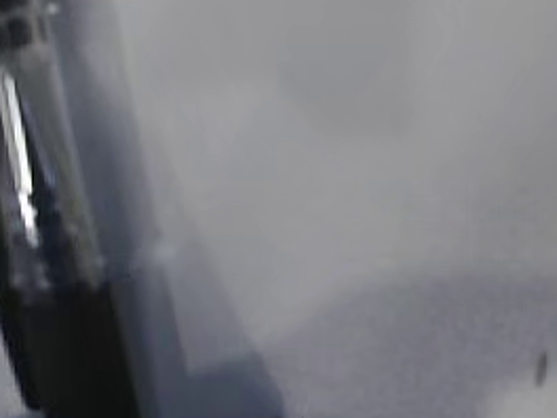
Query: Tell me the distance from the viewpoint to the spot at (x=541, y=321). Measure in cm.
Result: 12.0 cm.
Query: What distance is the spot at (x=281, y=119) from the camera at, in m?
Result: 0.111 m.
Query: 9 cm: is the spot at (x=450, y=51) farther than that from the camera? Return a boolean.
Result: True
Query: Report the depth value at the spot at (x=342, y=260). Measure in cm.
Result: 11.5 cm.
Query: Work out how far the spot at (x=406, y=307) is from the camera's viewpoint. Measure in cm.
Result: 11.8 cm.
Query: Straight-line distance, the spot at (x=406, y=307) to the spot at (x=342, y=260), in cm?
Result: 0.9 cm.
